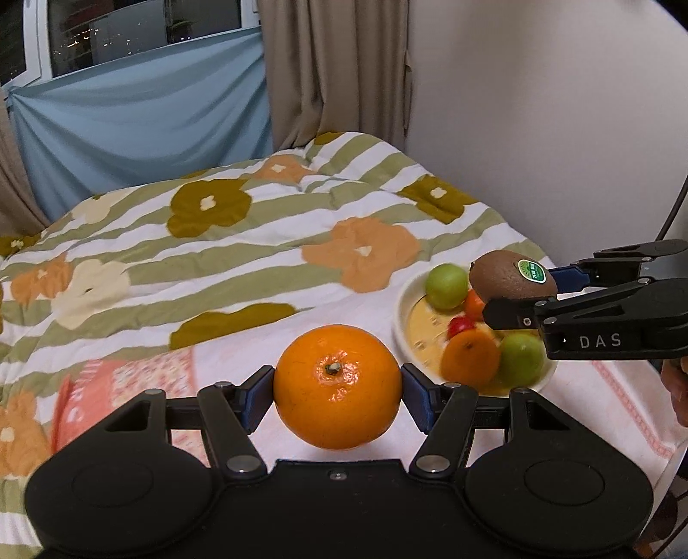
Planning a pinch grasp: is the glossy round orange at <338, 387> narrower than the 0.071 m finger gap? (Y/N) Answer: Y.
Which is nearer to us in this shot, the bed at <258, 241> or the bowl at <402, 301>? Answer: bowl
